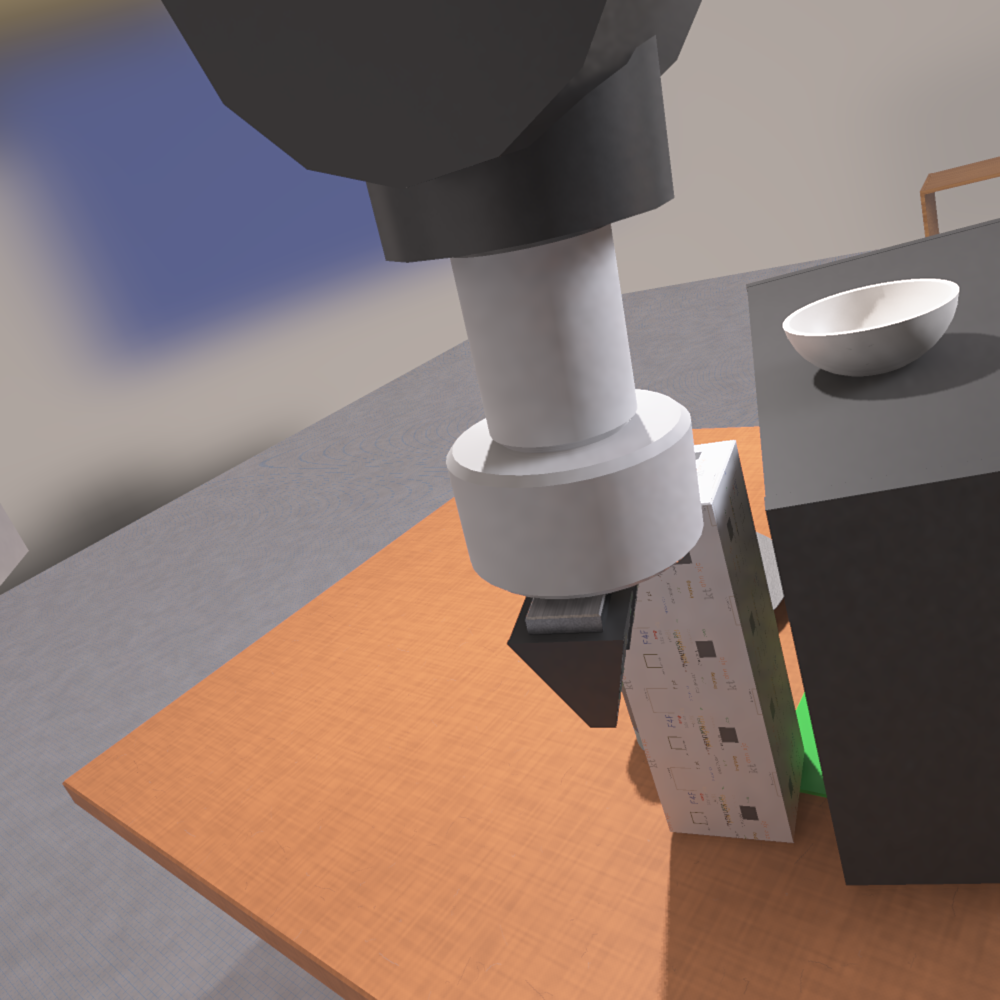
Estimate the true distance between point (x=739, y=769) and the bowl at (x=868, y=312).
[A] 12.2 centimeters [B] 5.7 centimeters [C] 2.7 centimeters [D] 26.3 centimeters
[D] 26.3 centimeters

Estimate the true distance between the box at (x=716, y=675) and point (x=987, y=847).
[A] 14.1 centimeters [B] 3.2 centimeters [C] 6.8 centimeters [D] 29.3 centimeters
[A] 14.1 centimeters

Estimate the true distance between point (x=725, y=711) and point (x=482, y=896).
[A] 18.5 centimeters [B] 33.3 centimeters
[A] 18.5 centimeters

